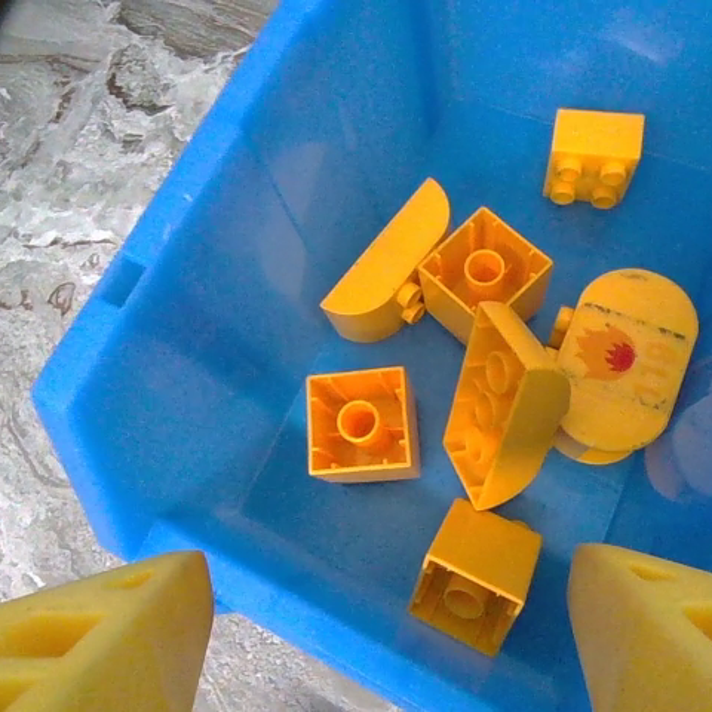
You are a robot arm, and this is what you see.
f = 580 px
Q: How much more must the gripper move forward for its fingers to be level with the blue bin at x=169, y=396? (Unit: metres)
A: About 0.07 m
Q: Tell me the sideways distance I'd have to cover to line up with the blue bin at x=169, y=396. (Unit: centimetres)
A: Left by 6 cm
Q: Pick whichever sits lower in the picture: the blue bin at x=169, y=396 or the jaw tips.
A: The jaw tips
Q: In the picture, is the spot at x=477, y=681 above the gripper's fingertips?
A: No
